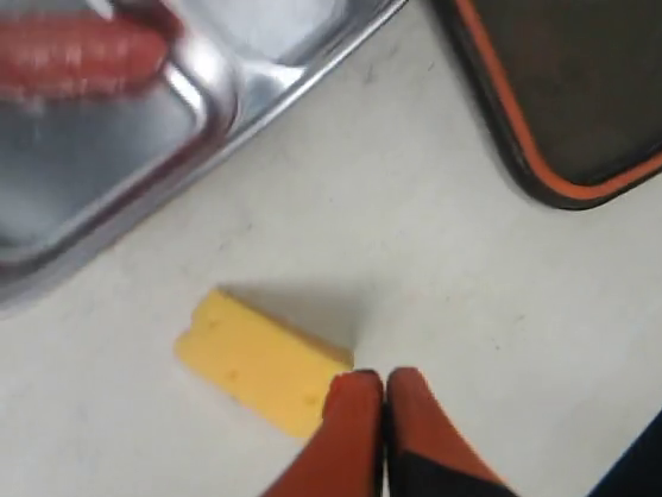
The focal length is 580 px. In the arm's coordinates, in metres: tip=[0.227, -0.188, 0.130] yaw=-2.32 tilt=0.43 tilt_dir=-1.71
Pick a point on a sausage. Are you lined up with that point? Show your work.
Sausage: pixel (77, 54)
Going straight down, the gripper lands at: (269, 300)
Gap right in the picture ~ -0.065 m
Gap up in the picture ~ 0.091 m
Picture right, in the arm's axes = (cos(yaw), sin(yaw)) = (cos(-2.32), sin(-2.32)) = (-0.681, -0.732)
Picture up, in the arm's axes = (-sin(yaw), cos(yaw)) = (0.732, -0.681)
Move = gap right * picture right + gap up * picture up = -0.065 * (-0.681, -0.732) + 0.091 * (0.732, -0.681) = (0.111, -0.014) m
Target = tip + move = (0.227, -0.188) + (0.111, -0.014) = (0.338, -0.202) m
Distance to move = sqrt(0.111**2 + (-0.014)**2) = 0.112 m
Lined up (within 0.02 m)? 0.112 >= 0.02, so no
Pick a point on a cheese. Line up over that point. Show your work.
Cheese: pixel (276, 369)
Going straight down, the gripper lands at: (269, 300)
Gap right in the picture ~ -0.004 m
Gap up in the picture ~ -0.021 m
Picture right, in the arm's axes = (cos(yaw), sin(yaw)) = (cos(-2.32), sin(-2.32)) = (-0.681, -0.732)
Picture up, in the arm's axes = (-sin(yaw), cos(yaw)) = (0.732, -0.681)
Move = gap right * picture right + gap up * picture up = -0.004 * (-0.681, -0.732) + (-0.021) * (0.732, -0.681) = (-0.013, 0.017) m
Target = tip + move = (0.227, -0.188) + (-0.013, 0.017) = (0.214, -0.171) m
Distance to move = sqrt((-0.013)**2 + 0.017**2) = 0.021 m
Lined up to begin with (within 0.02 m)? 0.021 >= 0.02, so no
